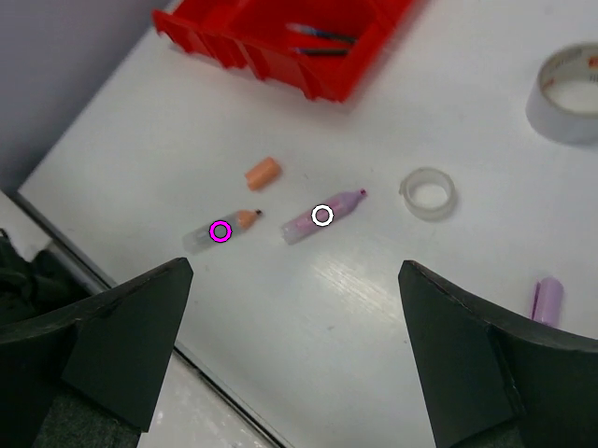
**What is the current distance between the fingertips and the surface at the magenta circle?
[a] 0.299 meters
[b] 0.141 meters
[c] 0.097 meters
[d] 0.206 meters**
a

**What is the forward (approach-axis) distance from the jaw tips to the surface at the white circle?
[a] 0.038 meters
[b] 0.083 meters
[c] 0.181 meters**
c

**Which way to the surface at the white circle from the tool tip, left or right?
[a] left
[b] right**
b

